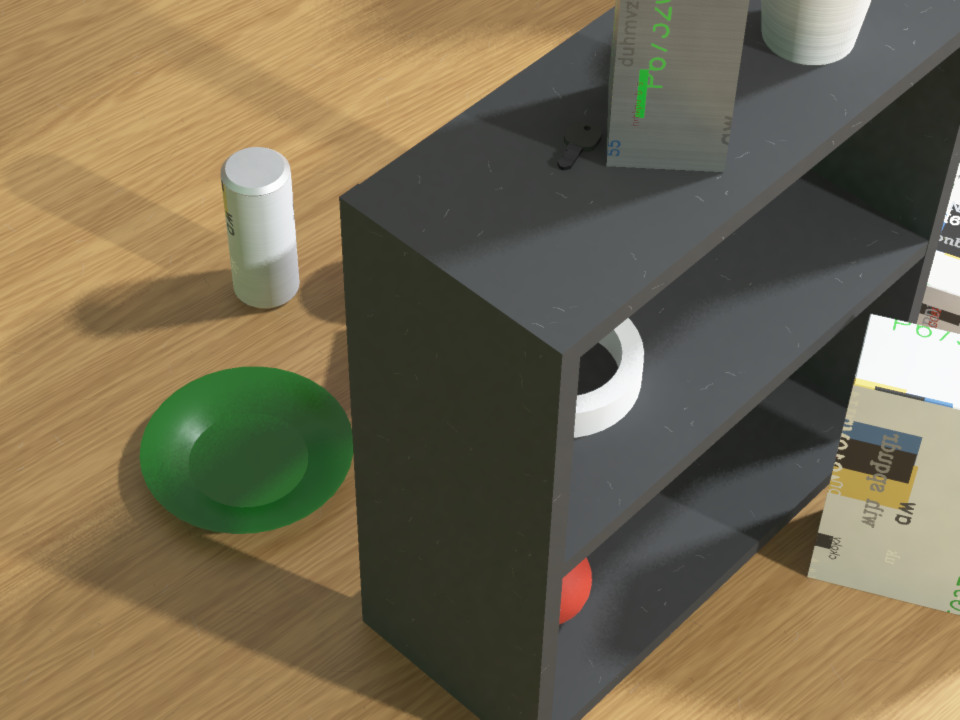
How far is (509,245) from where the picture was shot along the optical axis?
1071mm

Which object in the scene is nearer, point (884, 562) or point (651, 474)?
point (651, 474)

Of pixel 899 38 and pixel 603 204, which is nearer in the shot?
pixel 603 204

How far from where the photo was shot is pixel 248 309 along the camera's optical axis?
160.1cm

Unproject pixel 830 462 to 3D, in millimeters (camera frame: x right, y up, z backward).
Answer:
(261, -76, -1488)

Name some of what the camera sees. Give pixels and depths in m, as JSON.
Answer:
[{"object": "can", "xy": [260, 226], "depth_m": 1.526}]

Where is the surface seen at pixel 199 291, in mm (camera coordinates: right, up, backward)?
(-226, 55, -1613)

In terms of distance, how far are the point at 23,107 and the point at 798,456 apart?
29.53 inches

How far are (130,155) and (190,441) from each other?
328 millimetres

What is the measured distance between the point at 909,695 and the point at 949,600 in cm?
7.8

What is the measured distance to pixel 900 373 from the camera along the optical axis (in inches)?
50.44

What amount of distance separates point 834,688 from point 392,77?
2.321ft

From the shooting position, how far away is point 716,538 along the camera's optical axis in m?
1.44

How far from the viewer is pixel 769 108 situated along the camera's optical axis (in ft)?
3.76

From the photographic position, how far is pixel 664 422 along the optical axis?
1.25 m

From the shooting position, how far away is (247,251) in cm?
154.9

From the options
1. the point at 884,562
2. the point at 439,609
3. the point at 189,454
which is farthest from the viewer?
the point at 189,454

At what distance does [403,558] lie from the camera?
129.9 centimetres
